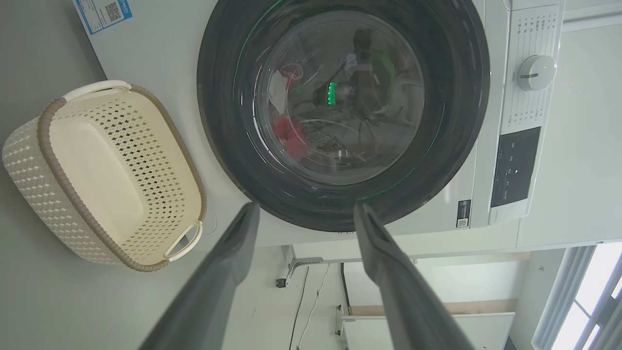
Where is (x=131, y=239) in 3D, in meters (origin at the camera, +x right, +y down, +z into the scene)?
(-0.362, 0.100, 0.467)

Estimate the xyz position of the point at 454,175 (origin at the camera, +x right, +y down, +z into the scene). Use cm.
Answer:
(26.5, -2.7, 42.9)

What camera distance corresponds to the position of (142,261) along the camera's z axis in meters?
0.41

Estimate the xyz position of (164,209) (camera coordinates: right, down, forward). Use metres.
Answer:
(-0.308, 0.040, 0.490)

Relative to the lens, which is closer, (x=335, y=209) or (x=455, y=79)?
(x=455, y=79)

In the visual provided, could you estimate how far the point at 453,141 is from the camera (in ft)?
1.24

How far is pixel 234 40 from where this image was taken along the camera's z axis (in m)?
0.35

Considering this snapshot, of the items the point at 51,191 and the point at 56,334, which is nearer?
the point at 51,191

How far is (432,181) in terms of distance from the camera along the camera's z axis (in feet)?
1.34

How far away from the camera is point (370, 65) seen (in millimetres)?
403

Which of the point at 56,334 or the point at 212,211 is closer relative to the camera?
the point at 56,334

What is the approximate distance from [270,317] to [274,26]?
114.8 cm

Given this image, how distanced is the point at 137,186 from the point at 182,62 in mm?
263

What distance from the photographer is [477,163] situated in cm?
42.0

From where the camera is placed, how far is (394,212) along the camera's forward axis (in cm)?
44.0

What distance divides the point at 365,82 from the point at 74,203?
45.1 cm

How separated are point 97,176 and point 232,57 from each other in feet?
1.12

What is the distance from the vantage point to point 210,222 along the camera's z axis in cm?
52.7

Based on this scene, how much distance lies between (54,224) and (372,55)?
50.9cm

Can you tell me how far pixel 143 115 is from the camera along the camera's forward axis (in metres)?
0.41

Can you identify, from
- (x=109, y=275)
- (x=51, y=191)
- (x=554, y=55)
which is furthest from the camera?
(x=109, y=275)

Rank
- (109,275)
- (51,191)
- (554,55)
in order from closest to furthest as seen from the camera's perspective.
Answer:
1. (51,191)
2. (554,55)
3. (109,275)

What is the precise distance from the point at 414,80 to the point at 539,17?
7.27 inches
